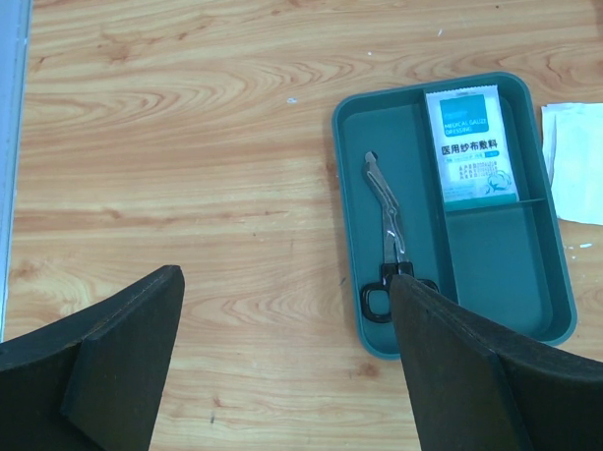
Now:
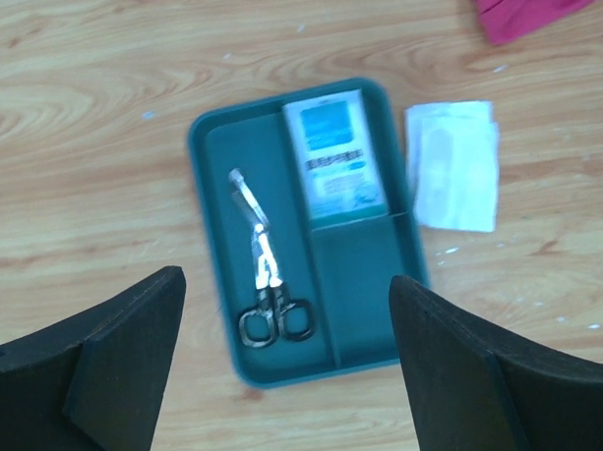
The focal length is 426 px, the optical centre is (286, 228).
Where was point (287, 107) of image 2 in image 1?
[427, 96]
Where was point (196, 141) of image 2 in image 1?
[338, 123]
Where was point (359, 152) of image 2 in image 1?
[494, 142]
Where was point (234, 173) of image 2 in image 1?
[369, 155]
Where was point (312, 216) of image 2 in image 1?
[443, 200]
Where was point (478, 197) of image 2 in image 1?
out of view
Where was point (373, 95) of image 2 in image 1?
[511, 91]
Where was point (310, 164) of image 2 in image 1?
[445, 149]
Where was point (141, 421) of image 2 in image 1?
on the gripper
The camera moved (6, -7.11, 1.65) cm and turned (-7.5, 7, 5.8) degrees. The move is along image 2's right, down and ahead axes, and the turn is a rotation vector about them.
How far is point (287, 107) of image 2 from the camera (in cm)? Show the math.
Same point in image 1: (427, 96)
Lens distortion: small
Without the rotation = (427, 96) rotated by (7.5, -7, -5.8) degrees = (360, 26)
Shift in y = 26 - 107 = -81 px
Pixels from centre = 26 - 228 = -202 px
Depth = (focal length × move down - pixels from centre × move ahead) / shift = (426 × (-7.11) - (-202) × 1.65) / (-81) = (-3028.86 - (-333.3)) / (-81) = -2695.56 / (-81) = 33.3 cm
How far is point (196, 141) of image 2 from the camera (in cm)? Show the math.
Same point in image 1: (338, 123)
Lens distortion: small
Without the rotation = (338, 123) rotated by (7.5, -7, -5.8) degrees = (273, 60)
Shift in y = 60 - 141 = -81 px
Pixels from centre = 60 - 228 = -168 px
Depth = (focal length × move down - pixels from centre × move ahead) / shift = (426 × (-7.11) - (-168) × 1.65) / (-81) = (-3028.86 - (-277.2)) / (-81) = -2751.66 / (-81) = 34.0 cm
